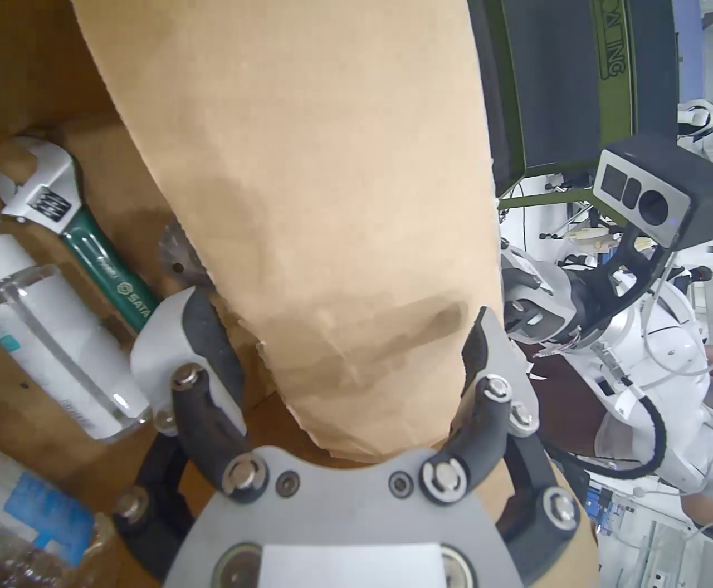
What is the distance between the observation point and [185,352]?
8.2 cm

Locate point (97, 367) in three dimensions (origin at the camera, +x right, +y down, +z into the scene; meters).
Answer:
(-0.153, 0.043, 0.154)

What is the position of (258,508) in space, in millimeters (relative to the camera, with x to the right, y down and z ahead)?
(-19, 45, 54)

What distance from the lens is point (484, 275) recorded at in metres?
0.134

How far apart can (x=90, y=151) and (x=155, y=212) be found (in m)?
0.048

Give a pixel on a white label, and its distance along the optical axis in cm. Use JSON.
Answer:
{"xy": [74, 327], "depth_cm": 14.6}

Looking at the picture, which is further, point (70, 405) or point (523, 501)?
point (70, 405)

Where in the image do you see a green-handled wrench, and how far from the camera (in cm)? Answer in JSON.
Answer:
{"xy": [83, 234], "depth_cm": 14.5}

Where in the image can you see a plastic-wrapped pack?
(44, 518)

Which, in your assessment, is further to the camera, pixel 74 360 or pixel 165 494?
pixel 74 360

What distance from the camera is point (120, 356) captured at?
0.533 ft

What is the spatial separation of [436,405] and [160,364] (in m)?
0.143

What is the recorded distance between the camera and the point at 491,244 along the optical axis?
0.425 feet

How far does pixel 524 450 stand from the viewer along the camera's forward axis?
0.241 feet

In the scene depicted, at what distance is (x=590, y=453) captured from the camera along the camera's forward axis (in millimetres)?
650

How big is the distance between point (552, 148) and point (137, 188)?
1.302m

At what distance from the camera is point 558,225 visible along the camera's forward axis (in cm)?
291.6

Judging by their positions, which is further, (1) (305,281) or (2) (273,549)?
(1) (305,281)

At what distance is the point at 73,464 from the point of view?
0.491ft

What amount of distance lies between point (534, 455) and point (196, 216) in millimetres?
135
